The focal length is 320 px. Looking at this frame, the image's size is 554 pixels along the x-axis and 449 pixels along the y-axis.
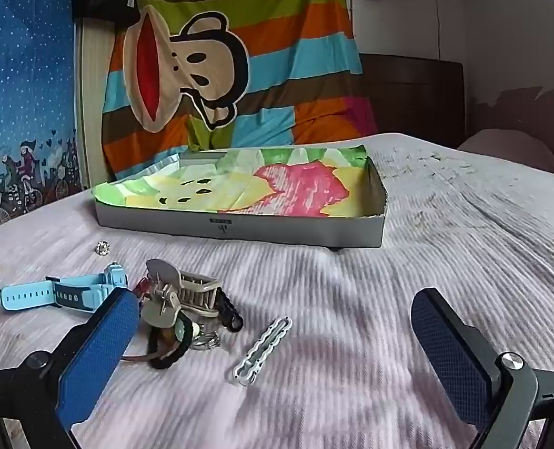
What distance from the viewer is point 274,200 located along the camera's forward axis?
17.16 inches

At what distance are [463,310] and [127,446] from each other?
0.228 m

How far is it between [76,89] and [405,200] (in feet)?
4.634

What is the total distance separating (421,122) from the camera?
1612 millimetres

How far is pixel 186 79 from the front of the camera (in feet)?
4.675

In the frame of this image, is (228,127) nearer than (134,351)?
No

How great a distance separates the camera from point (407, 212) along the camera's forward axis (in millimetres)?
362

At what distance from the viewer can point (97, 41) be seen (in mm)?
1195

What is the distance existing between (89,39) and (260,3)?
0.922 metres

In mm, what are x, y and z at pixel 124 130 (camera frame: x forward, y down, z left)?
(1387, -443, 734)

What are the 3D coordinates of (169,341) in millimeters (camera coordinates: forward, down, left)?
(215, 86, 77)

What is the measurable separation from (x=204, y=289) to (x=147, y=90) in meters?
1.449

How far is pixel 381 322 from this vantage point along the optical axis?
0.207 meters

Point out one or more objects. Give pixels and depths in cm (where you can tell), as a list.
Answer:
- box (243, 231): 32.5 cm
- small sparkling stud (102, 248): 30.4 cm
- dark beaded strand (230, 310)
- white chain-like clip (262, 352)
- bed (375, 370): 17.9 cm
- watch (70, 291): 21.2 cm

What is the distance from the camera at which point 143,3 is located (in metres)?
1.304

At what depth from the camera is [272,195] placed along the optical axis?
45.7 centimetres

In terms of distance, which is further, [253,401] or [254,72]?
[254,72]
